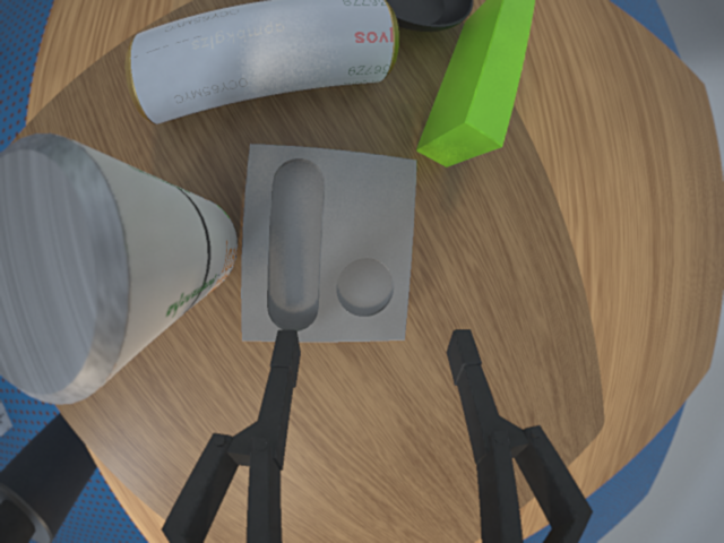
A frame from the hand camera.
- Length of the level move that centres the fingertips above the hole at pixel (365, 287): 0.9 in
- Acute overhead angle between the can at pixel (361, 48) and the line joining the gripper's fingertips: 12 degrees
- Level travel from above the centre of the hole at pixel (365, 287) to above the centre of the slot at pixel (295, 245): 1.6 in
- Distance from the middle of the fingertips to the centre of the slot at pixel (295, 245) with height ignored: 2.2 in
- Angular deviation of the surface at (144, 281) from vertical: 0 degrees
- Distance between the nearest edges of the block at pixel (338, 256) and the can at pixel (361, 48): 1.1 in
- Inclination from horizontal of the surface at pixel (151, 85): 42 degrees
